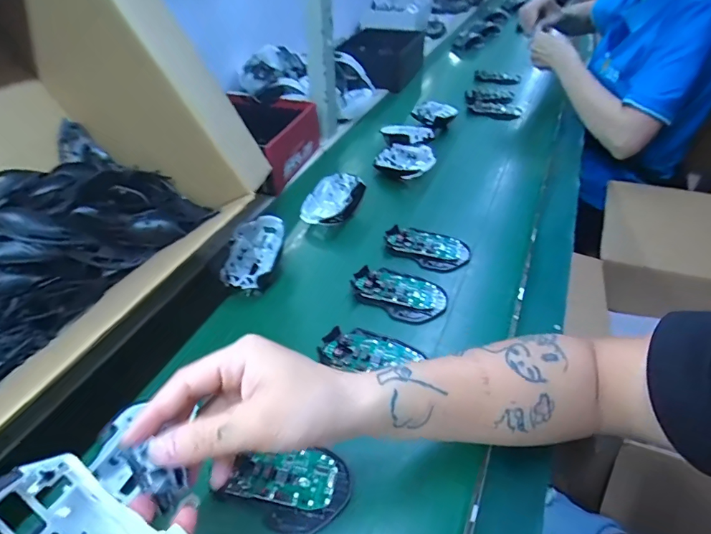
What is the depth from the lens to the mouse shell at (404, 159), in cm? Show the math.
Opposite edges: (374, 160), (436, 162)
True span parallel to the image plane ≈ 10.7 cm
Apparent span = √((436 − 374)² + (162 − 160)²) = 62 px
Focal length ≈ 410 px
Depth = focal length × true span / apparent span = 410 × 10.7 / 62 = 70.8 cm
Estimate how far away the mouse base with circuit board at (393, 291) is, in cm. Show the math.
Opposite edges: (350, 282), (446, 309)
True span parallel to the image plane ≈ 12.3 cm
Apparent span = √((446 − 350)² + (309 − 282)²) = 100 px
Depth = focal length × true span / apparent span = 410 × 12.3 / 100 = 50.4 cm
